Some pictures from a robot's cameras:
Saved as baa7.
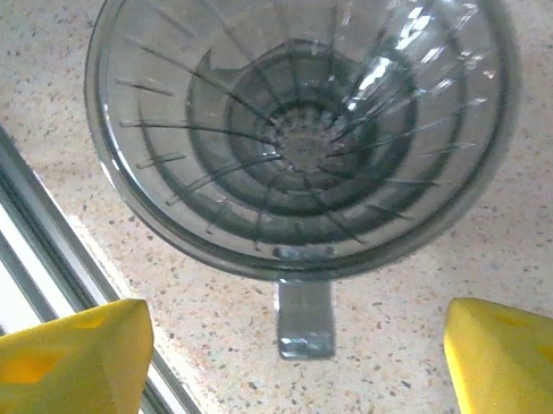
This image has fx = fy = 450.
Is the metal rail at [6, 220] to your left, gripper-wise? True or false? True
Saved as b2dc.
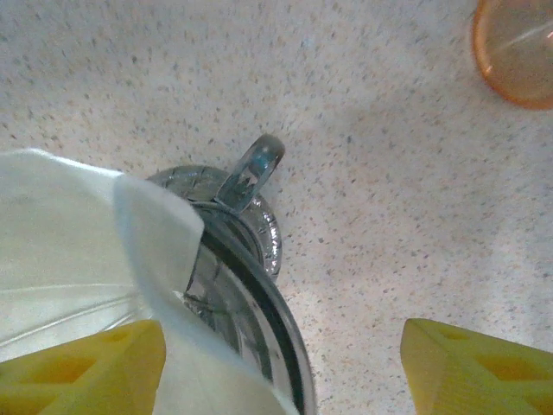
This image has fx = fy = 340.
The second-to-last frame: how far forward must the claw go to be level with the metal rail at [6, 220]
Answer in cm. 16.0
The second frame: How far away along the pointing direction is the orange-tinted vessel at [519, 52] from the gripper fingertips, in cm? 20.4
